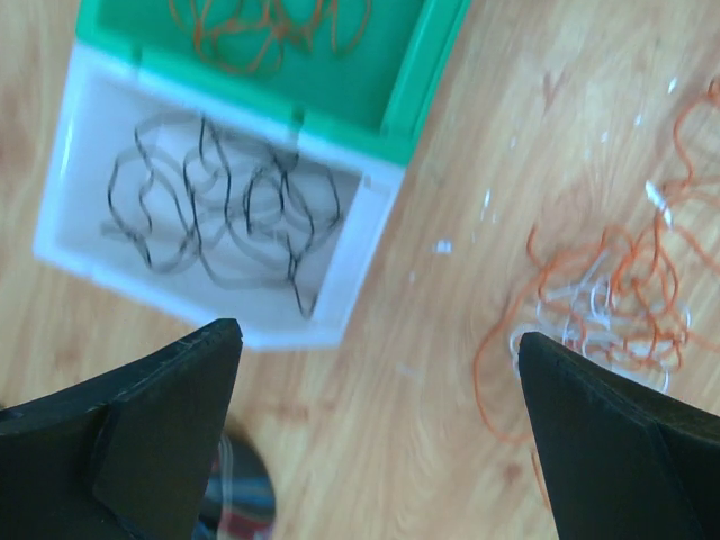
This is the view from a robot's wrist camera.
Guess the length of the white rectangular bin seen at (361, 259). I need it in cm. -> 18.5cm or so.
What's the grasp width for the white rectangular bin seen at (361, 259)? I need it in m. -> Best guess: 0.118m.
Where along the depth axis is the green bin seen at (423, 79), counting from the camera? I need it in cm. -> About 26.8cm from the camera.
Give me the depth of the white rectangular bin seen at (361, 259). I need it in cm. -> Depth: 29.7cm.
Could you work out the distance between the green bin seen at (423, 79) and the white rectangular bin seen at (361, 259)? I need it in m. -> Around 0.109m, point to point.
